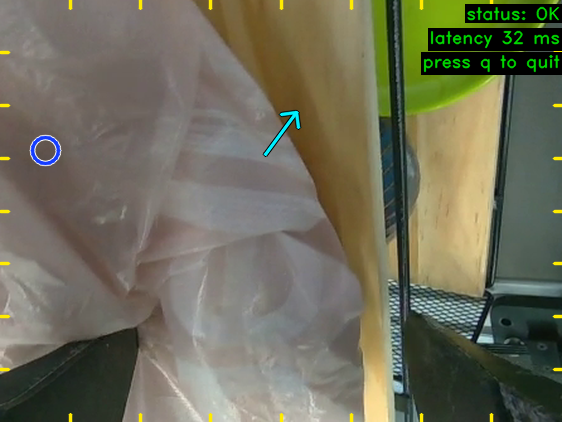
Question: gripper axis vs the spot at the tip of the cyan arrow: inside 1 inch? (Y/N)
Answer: N

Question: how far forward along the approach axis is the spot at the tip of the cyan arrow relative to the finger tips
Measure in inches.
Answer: approximately 1.1 inches

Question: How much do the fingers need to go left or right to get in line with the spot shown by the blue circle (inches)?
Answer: left 1.9 inches

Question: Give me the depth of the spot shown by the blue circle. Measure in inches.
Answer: approximately 4.1 inches

